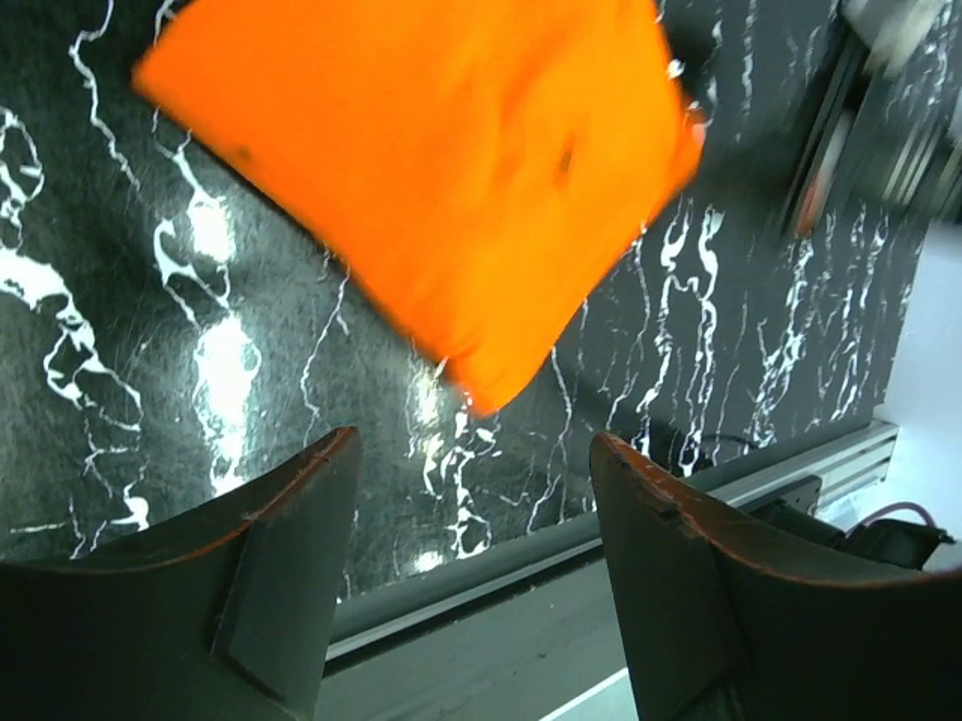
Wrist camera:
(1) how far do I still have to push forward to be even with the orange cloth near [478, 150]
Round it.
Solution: Approximately 6in.
